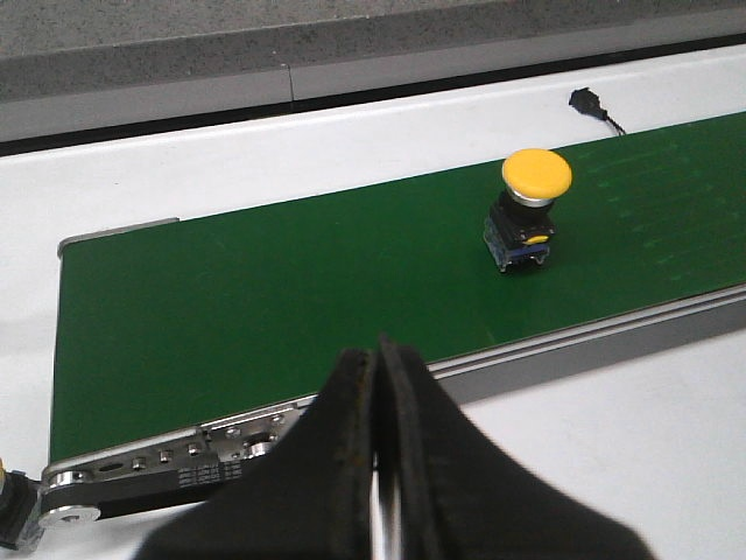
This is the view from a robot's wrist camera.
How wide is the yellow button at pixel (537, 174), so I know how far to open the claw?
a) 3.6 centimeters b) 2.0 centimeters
a)
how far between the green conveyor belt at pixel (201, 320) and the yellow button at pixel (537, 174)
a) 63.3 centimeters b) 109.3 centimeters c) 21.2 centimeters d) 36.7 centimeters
c)
